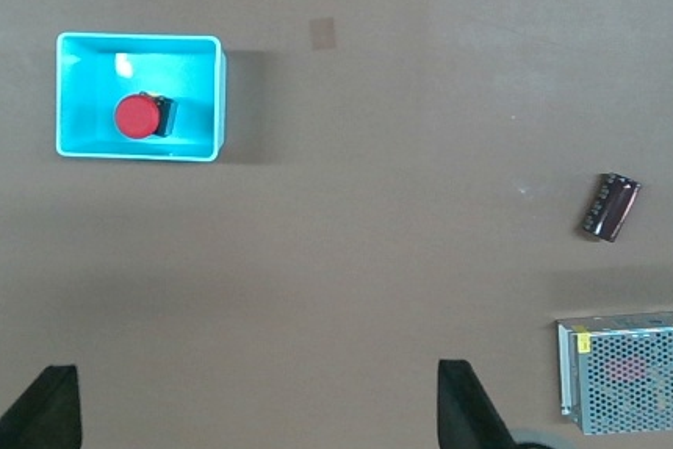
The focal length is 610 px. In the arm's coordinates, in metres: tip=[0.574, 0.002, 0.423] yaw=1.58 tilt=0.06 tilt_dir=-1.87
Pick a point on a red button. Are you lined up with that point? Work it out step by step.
Red button: at (136, 113)
Spot straight below the gripper: (316, 180)
Offset right in the picture ~ -0.149 m
Offset up in the picture ~ 0.070 m
Picture right, in the arm's axes = (cos(yaw), sin(yaw)) = (cos(1.58), sin(1.58)) = (-0.009, 1.000)
Picture up, in the arm's axes = (-sin(yaw), cos(yaw)) = (-1.000, -0.009)
Move = offset right * picture right + offset up * picture up = -0.149 * (-0.009, 1.000) + 0.070 * (-1.000, -0.009) = (-0.069, -0.150) m
Target = tip + move = (0.574, 0.002) + (-0.069, -0.150) = (0.505, -0.148) m
Distance to move = sqrt((-0.069)**2 + (-0.150)**2) = 0.165 m
Lined up (within 0.02 m)? 0.165 >= 0.02, so no
